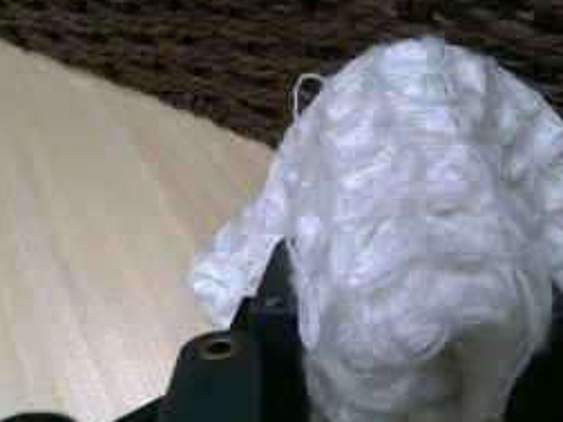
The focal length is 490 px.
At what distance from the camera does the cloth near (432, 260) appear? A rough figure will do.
about 61 millimetres
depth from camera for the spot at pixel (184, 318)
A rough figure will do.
about 141 millimetres
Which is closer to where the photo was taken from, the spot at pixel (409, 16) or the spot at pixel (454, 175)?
the spot at pixel (454, 175)
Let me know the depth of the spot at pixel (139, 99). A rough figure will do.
about 199 millimetres
